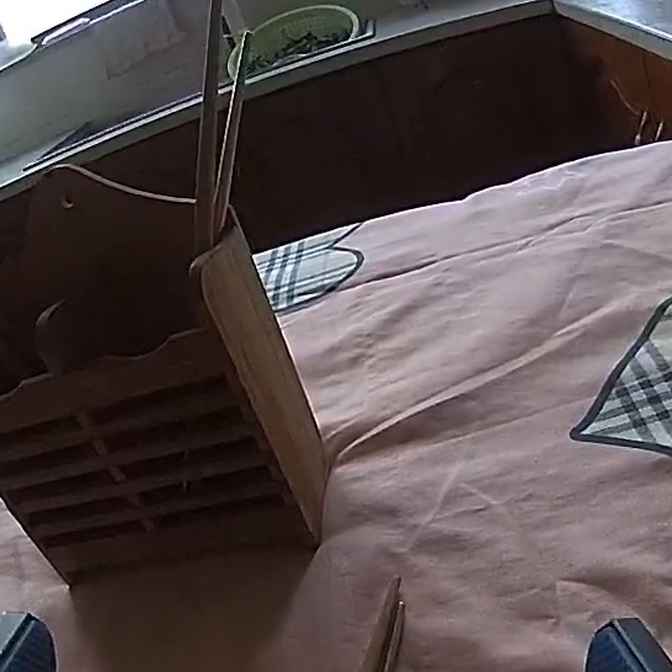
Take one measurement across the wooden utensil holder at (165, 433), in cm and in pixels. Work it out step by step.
Real span ~ 18.9 cm
Opposite edges: (38, 188), (180, 558)
Span in the image = sqrt((180 - 38)**2 + (558 - 188)**2) = 396 px
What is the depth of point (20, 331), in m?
0.357
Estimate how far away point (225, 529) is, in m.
0.345
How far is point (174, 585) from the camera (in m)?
0.350
